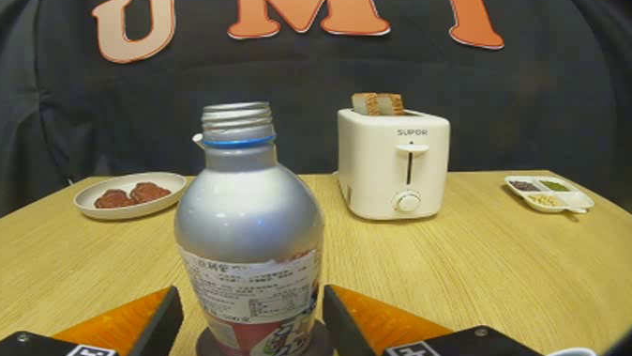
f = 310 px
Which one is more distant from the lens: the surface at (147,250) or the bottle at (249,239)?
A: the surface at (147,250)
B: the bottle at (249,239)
A
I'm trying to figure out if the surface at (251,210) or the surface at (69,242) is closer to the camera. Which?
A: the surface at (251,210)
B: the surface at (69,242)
A
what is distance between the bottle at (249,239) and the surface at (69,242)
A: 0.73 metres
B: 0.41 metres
B
